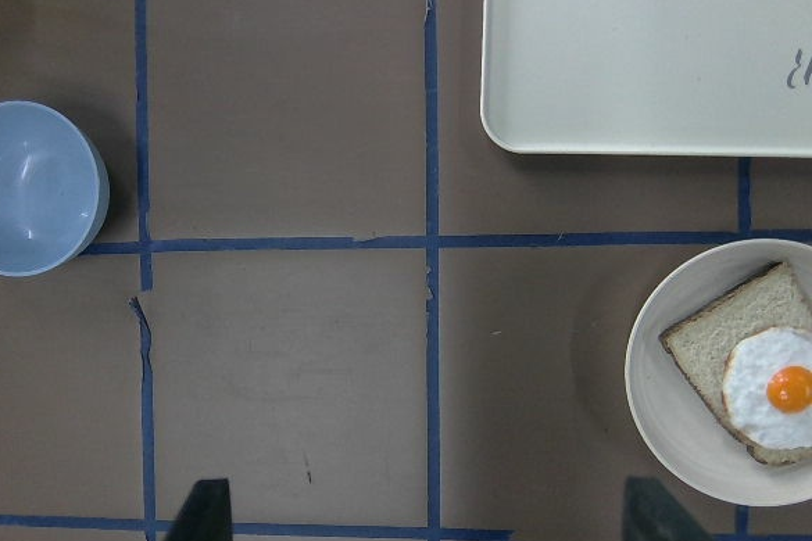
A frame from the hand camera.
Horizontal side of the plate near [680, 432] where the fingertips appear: left
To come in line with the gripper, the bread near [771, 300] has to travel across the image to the left.
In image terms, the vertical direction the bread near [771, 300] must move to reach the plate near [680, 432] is down.
